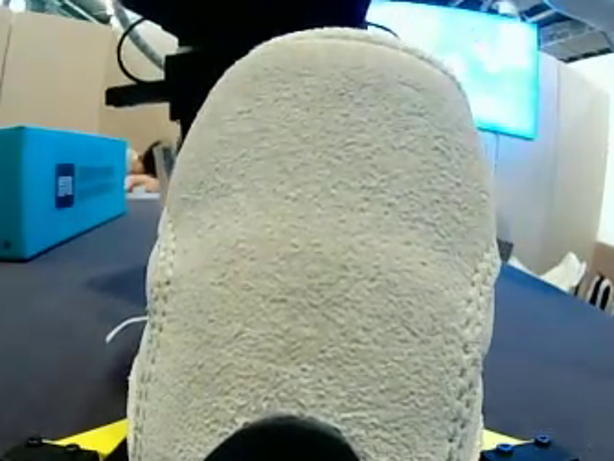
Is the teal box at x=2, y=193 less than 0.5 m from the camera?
yes
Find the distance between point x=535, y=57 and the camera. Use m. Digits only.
1.63
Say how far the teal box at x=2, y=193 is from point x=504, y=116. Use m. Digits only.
2.00
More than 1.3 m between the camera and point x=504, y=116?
yes
